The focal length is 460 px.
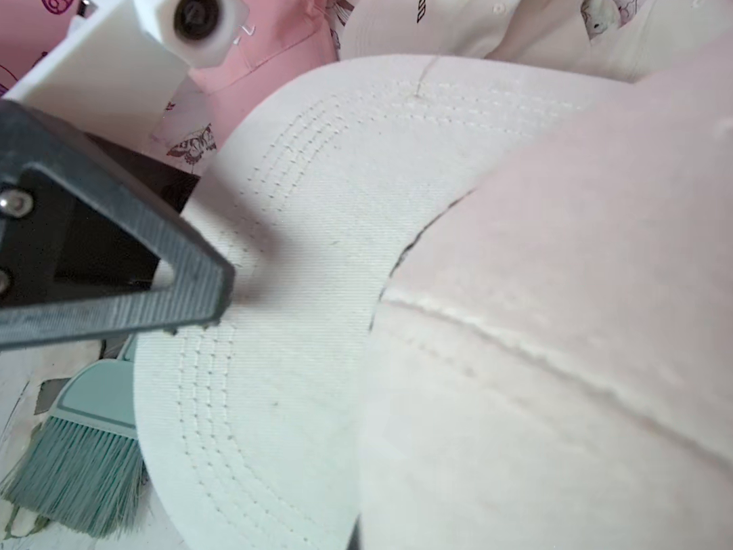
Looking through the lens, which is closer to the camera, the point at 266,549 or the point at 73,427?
the point at 266,549

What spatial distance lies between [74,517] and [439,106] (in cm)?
38.3

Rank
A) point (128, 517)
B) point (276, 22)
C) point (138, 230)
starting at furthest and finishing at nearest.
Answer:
point (276, 22), point (128, 517), point (138, 230)

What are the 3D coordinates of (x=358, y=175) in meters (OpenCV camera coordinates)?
(-0.002, -0.031, 0.150)

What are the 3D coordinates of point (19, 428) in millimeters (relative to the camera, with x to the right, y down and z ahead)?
(-323, 132, 462)

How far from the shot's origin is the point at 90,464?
1.242 feet

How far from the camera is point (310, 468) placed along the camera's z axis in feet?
0.42

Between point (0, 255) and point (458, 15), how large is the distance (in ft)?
1.08

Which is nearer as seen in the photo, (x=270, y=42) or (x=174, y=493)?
(x=174, y=493)

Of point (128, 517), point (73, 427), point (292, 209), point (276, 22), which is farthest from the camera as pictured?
point (276, 22)

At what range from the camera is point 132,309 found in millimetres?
125

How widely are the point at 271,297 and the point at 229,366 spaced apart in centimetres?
2.2

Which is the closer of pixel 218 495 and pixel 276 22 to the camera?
pixel 218 495

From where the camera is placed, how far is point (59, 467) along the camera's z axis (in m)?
0.39

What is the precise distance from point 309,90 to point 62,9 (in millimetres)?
600

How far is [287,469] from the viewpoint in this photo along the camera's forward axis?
131mm

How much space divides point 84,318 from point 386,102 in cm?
11.1

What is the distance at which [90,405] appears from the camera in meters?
0.41

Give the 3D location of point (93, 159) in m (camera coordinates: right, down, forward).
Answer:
(-0.072, -0.029, 0.126)

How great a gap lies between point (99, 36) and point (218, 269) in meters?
0.09

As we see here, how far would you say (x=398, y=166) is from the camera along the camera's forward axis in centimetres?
14.9

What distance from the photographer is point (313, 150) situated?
0.516 feet

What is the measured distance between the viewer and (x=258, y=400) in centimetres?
13.6
